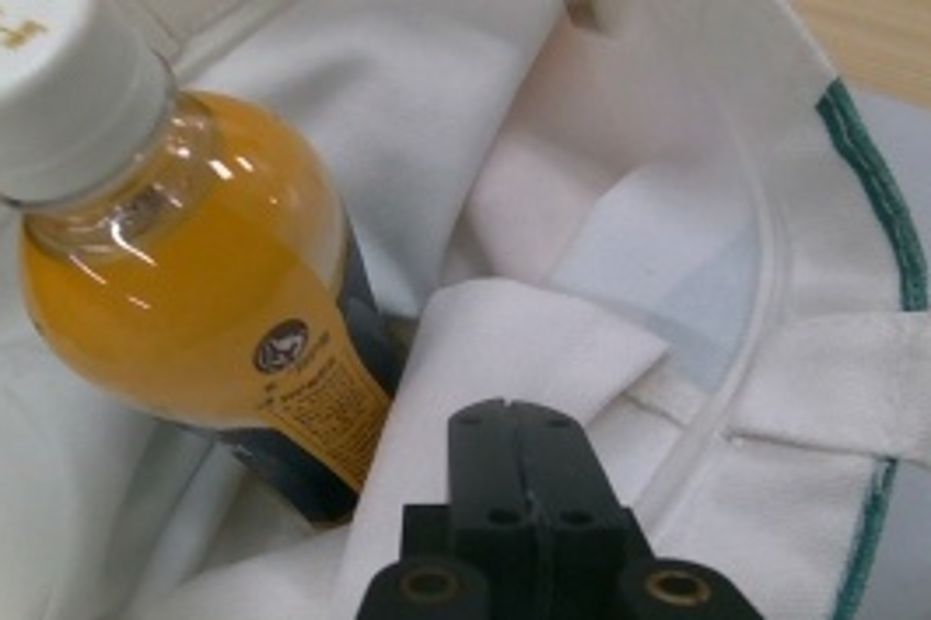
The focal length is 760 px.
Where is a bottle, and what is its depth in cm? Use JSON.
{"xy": [197, 285], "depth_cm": 12.2}
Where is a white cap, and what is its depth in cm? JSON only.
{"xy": [29, 75], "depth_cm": 9.7}
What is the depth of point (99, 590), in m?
0.205
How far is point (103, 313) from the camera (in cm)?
12.4
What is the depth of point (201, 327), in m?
0.125
